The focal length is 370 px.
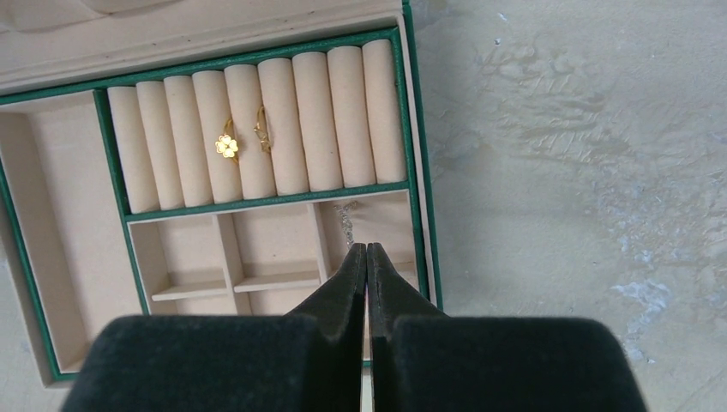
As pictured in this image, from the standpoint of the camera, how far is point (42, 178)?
0.206 meters

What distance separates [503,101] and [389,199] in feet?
0.308

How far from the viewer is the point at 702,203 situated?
0.678 feet

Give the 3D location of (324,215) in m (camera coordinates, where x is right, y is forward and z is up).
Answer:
(-0.023, 0.184, -0.001)

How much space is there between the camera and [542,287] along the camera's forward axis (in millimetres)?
226

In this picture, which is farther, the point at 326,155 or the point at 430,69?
the point at 430,69

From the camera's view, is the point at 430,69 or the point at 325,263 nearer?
the point at 325,263

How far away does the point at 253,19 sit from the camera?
0.529 ft

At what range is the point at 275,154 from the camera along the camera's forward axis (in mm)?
176

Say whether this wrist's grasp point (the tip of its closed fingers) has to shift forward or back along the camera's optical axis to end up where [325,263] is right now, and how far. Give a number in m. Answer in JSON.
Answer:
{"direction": "forward", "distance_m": 0.033}

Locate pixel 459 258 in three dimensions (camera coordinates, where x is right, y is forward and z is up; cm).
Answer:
(5.5, 22.9, -2.9)

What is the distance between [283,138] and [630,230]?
0.201 metres

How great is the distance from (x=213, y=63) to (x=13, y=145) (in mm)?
124

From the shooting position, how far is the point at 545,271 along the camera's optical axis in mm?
224

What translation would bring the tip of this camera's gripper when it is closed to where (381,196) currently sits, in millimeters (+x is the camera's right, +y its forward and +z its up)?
(7, 27, 22)

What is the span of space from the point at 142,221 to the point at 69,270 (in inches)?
2.90

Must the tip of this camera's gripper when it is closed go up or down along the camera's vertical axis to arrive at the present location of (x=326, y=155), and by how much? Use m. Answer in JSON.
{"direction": "up", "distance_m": 0.041}

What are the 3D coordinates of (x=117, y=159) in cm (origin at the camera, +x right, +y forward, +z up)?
(-12.7, 18.4, 2.7)

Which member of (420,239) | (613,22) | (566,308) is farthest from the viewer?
(566,308)

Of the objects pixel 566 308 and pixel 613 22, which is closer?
pixel 613 22

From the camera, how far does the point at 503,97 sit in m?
0.210

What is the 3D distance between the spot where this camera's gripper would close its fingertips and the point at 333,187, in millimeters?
39

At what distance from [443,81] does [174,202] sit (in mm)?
159

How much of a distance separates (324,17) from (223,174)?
0.086 meters

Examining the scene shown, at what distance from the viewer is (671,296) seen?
217 mm

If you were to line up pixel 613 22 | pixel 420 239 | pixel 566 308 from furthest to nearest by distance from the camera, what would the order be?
pixel 566 308, pixel 613 22, pixel 420 239

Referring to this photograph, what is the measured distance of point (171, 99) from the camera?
176mm
